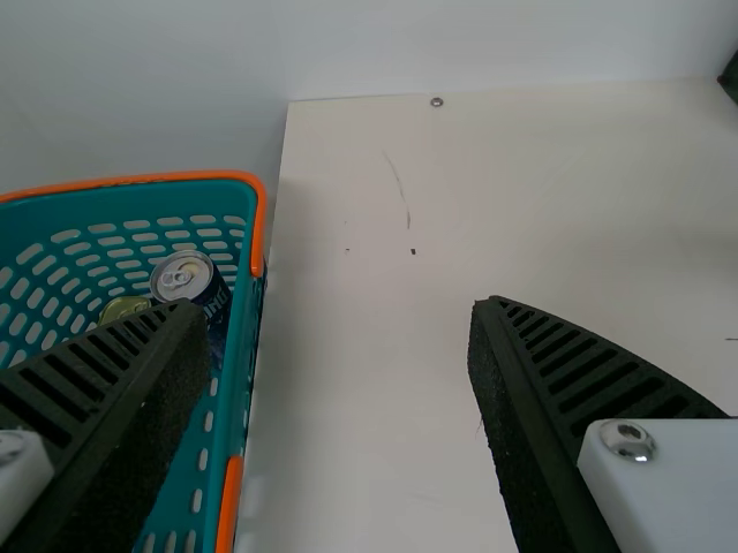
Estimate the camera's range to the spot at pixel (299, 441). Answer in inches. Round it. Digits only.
12
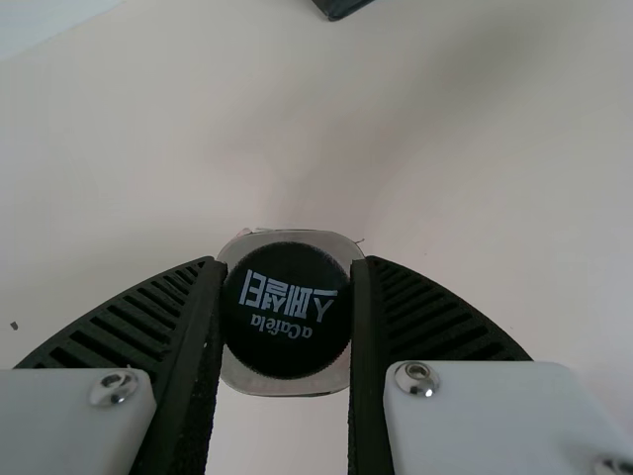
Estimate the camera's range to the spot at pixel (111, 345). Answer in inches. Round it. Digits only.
3
